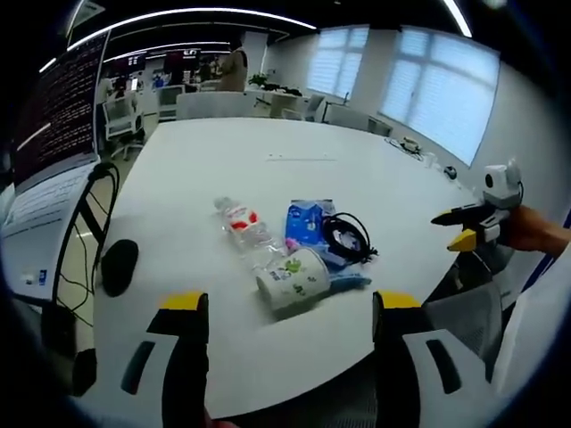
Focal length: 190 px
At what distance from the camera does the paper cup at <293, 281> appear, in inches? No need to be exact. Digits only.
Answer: 9
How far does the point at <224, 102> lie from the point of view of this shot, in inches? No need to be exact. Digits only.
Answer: 38
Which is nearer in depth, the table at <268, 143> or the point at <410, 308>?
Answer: point at <410, 308>
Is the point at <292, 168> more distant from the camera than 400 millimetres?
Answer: yes
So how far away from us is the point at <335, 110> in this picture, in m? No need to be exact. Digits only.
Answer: 1.61
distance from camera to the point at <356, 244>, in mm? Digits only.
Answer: 355
